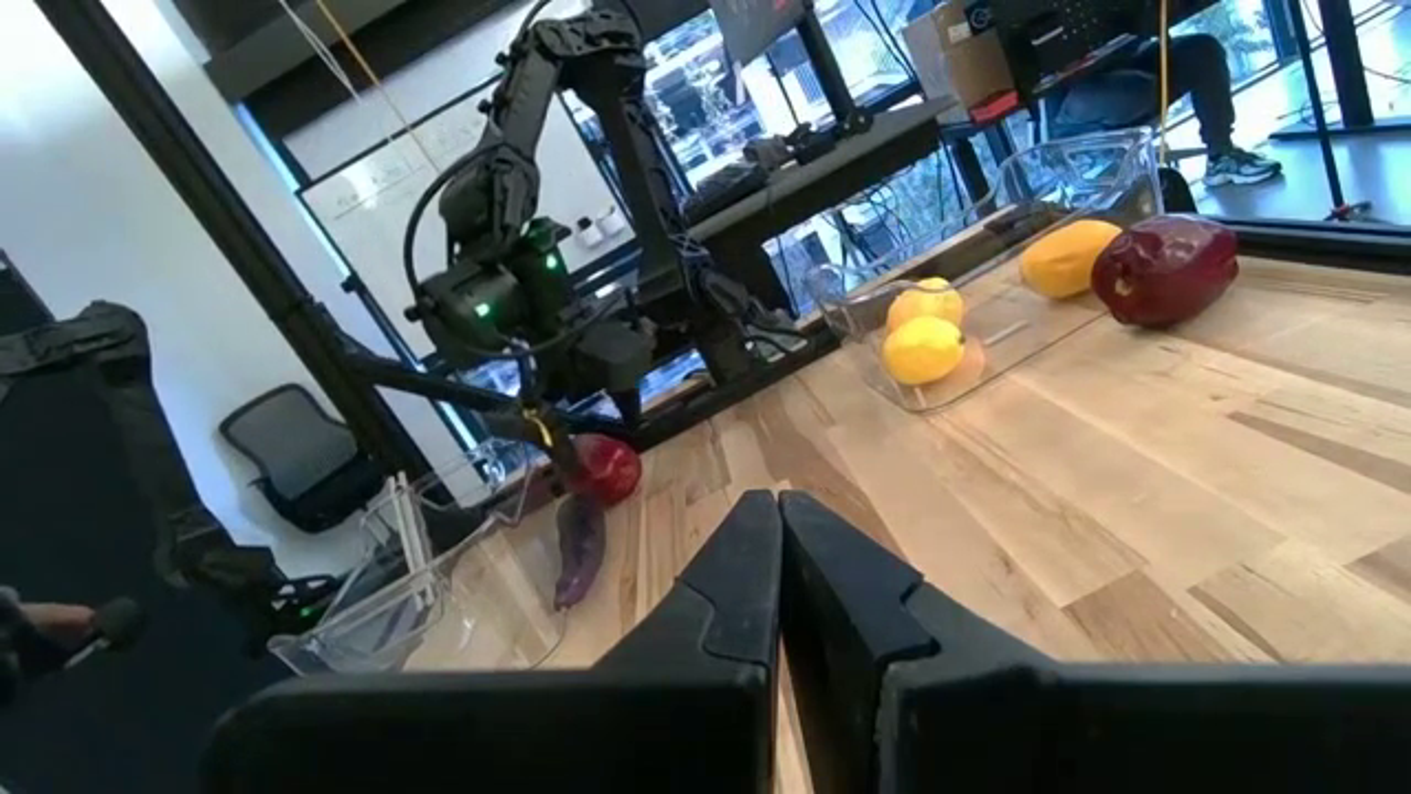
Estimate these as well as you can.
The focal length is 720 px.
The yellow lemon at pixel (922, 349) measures 6.1 centimetres across.
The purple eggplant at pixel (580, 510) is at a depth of 64.6 centimetres.
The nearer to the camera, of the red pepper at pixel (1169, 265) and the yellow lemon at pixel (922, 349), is the red pepper.
